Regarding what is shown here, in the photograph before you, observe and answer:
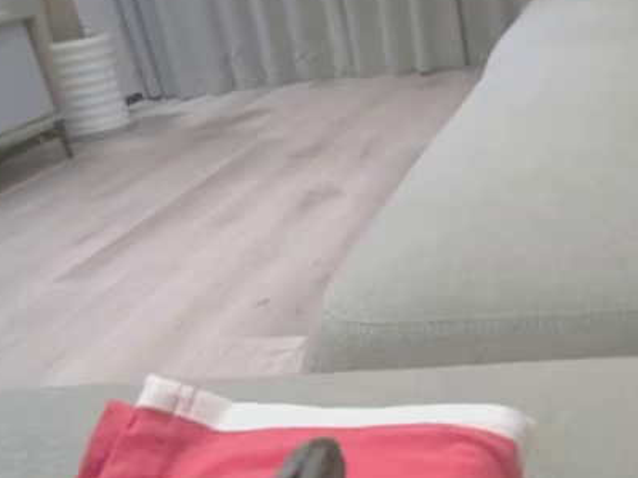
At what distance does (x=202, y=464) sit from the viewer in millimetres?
271

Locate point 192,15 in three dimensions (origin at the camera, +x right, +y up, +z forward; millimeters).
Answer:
(-548, 1002, 4080)

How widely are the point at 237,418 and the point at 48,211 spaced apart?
2379mm

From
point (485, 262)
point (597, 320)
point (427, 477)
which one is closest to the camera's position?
point (427, 477)

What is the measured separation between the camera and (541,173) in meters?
0.751

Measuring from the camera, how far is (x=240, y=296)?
64.17 inches

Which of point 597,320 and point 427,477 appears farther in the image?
point 597,320

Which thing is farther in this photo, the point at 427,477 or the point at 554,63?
the point at 554,63

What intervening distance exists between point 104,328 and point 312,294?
1.311ft

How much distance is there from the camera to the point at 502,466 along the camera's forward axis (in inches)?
10.01

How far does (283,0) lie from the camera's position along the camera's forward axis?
12.869 ft

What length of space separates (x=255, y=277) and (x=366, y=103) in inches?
67.85

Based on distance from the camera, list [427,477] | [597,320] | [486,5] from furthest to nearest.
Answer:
1. [486,5]
2. [597,320]
3. [427,477]

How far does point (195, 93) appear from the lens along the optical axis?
13.814ft

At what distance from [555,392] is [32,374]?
1263 millimetres

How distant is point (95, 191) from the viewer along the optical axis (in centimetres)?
272.5

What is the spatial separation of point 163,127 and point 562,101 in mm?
2729

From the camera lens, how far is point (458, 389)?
16.32 inches

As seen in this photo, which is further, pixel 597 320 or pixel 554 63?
pixel 554 63

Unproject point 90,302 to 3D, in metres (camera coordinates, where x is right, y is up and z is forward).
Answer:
(-0.464, -0.141, 1.767)

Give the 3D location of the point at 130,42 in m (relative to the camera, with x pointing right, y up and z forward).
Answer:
(-0.854, 0.897, 4.222)

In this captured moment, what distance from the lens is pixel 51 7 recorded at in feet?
11.539

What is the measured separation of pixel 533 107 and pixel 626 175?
33.3 cm
